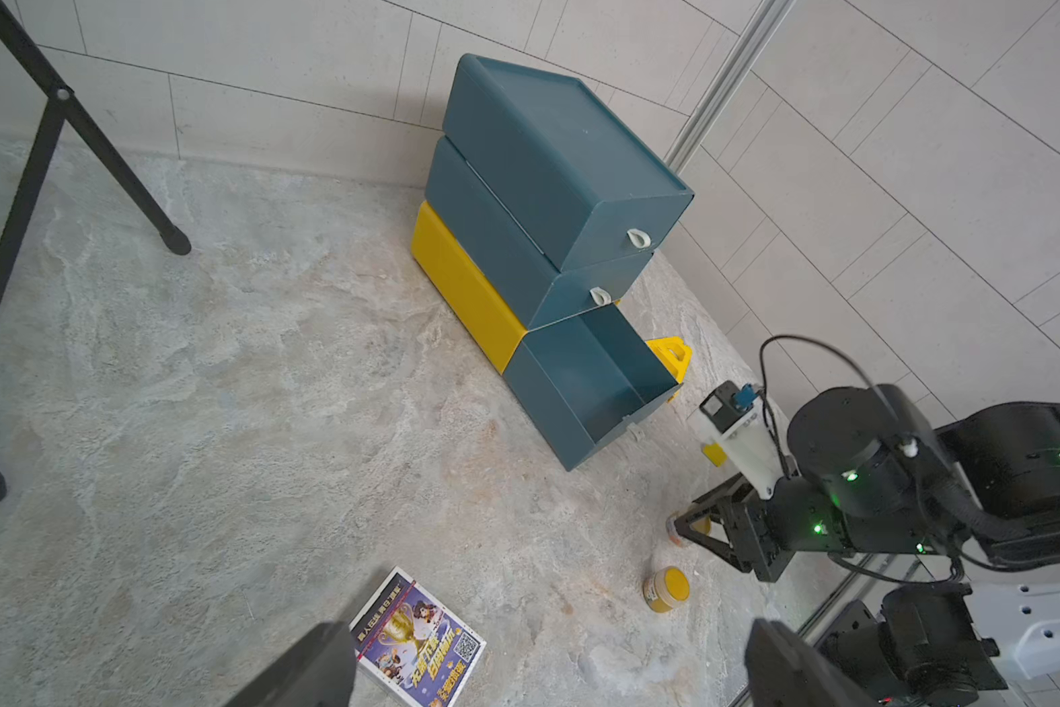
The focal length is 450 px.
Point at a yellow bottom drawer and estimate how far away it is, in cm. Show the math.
Pixel: (470, 294)
Edge pixels: (416, 223), (513, 352)
Apparent span = sqrt((513 - 416)**2 + (352 - 223)**2) = 161 px
Real span ~ 18.3 cm
Distance from the camera = focal length * real span / apparent span = 450 * 18.3 / 161 = 51.1 cm
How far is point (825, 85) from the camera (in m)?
0.681
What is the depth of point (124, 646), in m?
0.255
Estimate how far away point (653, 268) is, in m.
0.807
